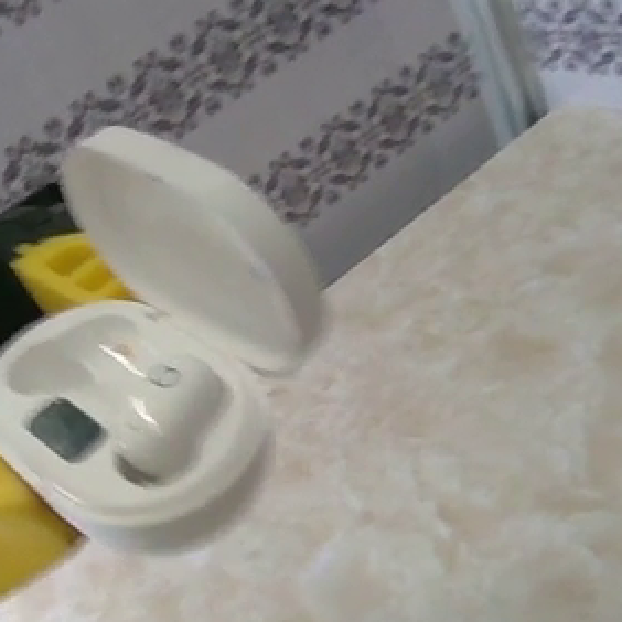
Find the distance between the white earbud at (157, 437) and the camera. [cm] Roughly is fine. ~14cm
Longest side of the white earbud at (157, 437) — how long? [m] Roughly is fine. ~0.02m
